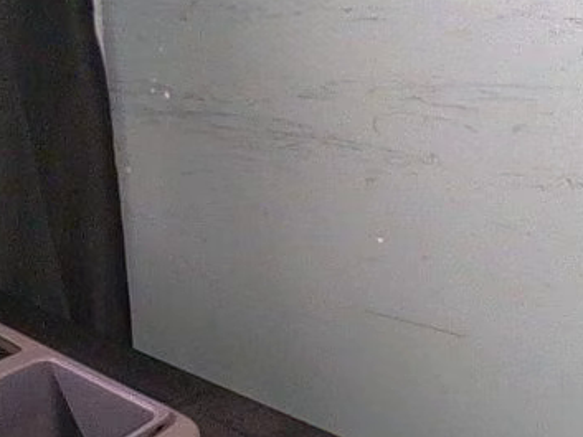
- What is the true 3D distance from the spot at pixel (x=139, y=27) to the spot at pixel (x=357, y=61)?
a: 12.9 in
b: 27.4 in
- a
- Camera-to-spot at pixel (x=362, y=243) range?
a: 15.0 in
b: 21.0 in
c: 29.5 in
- c
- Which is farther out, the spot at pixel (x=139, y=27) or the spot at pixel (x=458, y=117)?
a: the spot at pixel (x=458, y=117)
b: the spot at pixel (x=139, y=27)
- b
